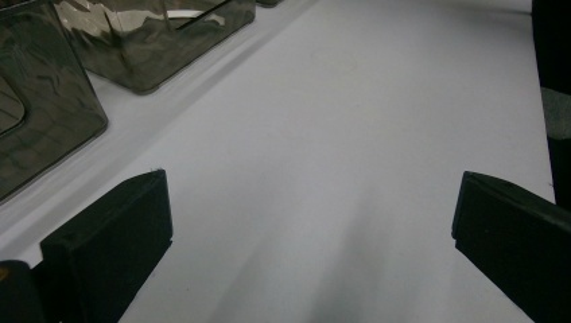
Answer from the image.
Could you estimate how far the spot at 542,242 is from the camera (meters)? 0.06 m
Could you estimate how far the spot at 73,92 is from the camera (meters)? 0.15 m
Could you estimate how far the spot at 226,54 is from the camera (meters)? 0.25 m
Could you estimate how far the spot at 311,271 is from the camera (meters)? 0.14 m
Could you estimate how far the spot at 419,206 is from the camera (meters)? 0.17 m
